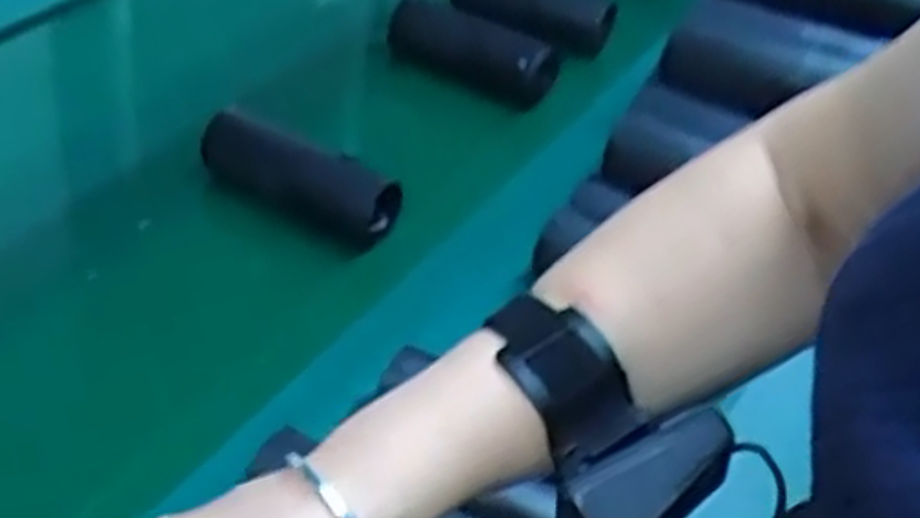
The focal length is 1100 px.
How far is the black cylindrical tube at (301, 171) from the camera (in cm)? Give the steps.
Edges: (204, 131), (395, 222)
Real span ≈ 16.7 cm
Span in pixels = sqrt((395 - 204)^2 + (222 - 131)^2) = 212 px
Distance from the camera = focal length * real span / span in pixels = 1100 * 16.7 / 212 = 86.7 cm
